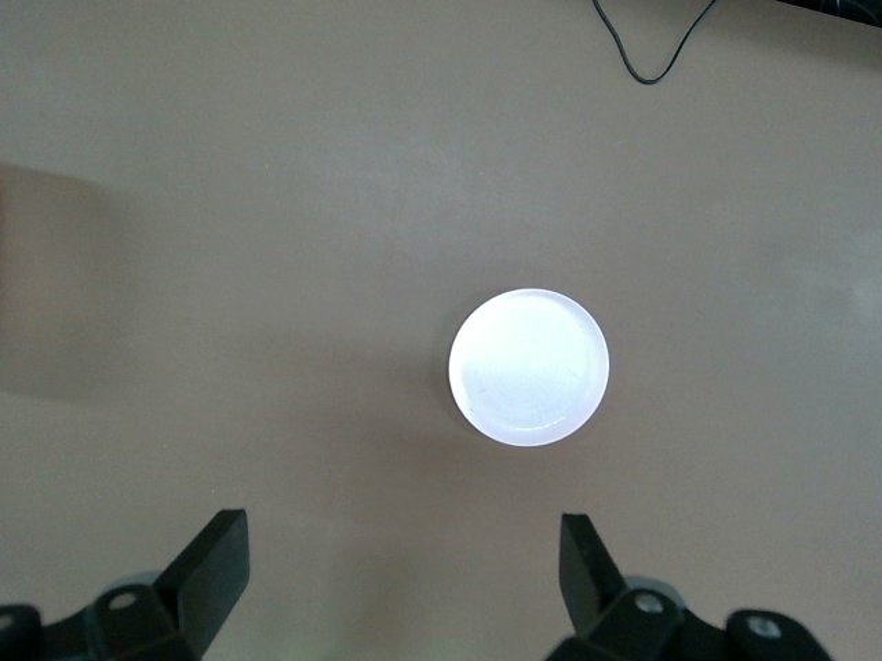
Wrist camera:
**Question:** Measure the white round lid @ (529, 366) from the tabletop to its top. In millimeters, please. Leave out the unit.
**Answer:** 17

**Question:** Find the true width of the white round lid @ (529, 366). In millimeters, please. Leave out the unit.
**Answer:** 183

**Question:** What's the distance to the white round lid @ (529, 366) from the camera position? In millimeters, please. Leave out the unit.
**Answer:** 624

